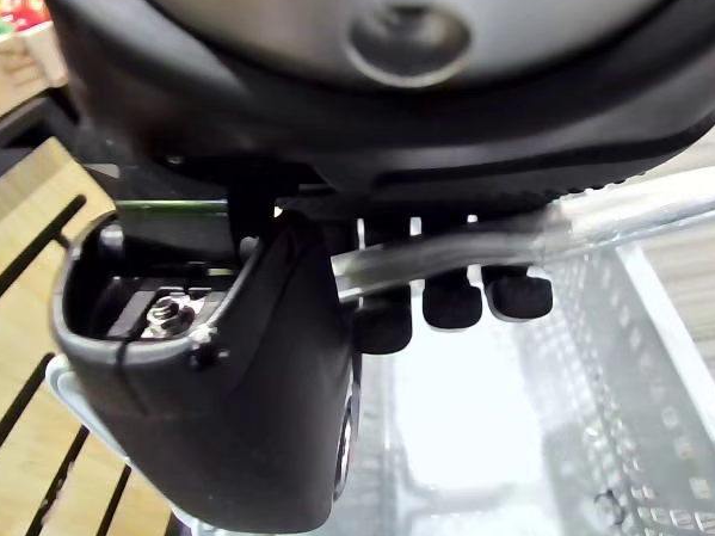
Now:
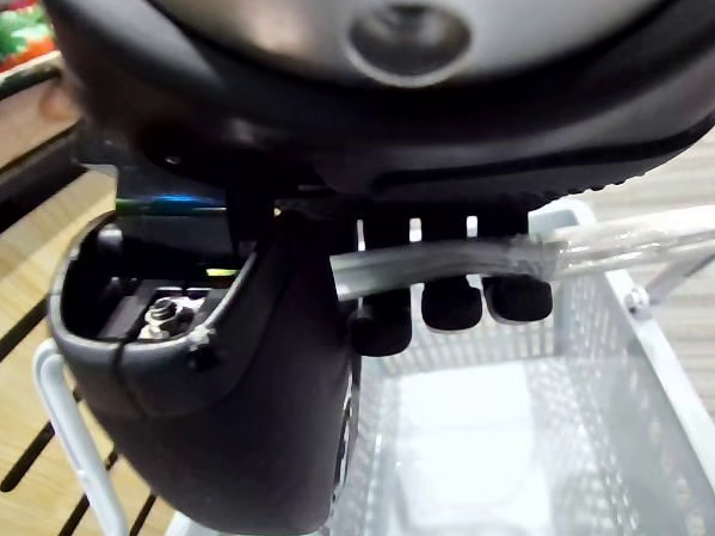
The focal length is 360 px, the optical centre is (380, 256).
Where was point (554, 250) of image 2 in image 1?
moved
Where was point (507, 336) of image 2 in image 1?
hidden
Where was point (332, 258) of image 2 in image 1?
on the gripper
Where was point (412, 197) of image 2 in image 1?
on the gripper
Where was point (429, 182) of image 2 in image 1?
on the gripper
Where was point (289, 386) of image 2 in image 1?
on the gripper
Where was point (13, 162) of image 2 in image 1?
out of view
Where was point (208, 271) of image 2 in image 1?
moved
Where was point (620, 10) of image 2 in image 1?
on the gripper
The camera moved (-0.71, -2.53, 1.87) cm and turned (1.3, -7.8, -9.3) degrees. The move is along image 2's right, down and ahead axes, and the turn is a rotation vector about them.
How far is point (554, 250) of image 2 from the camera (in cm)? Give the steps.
Match in image 1: it moved, so can't triangulate
Depth ≈ 9.1 cm
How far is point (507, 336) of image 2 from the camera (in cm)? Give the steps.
Match in image 1: hidden, so can't triangulate
Depth ≈ 39.4 cm
